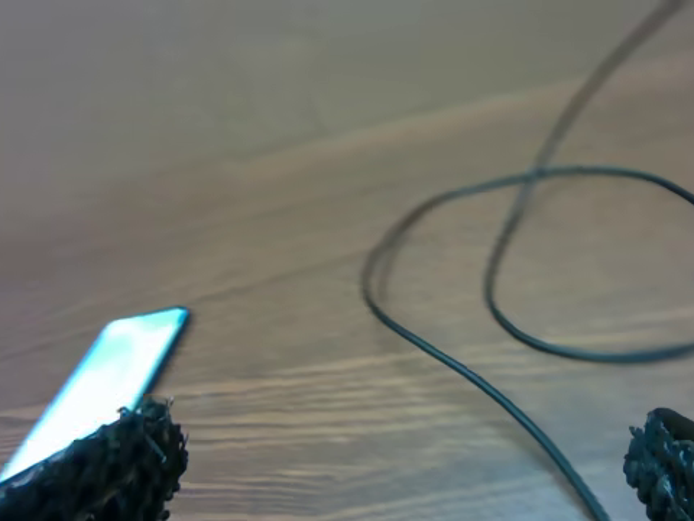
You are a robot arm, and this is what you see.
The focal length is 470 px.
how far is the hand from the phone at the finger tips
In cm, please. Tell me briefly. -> 32.0 centimeters away.
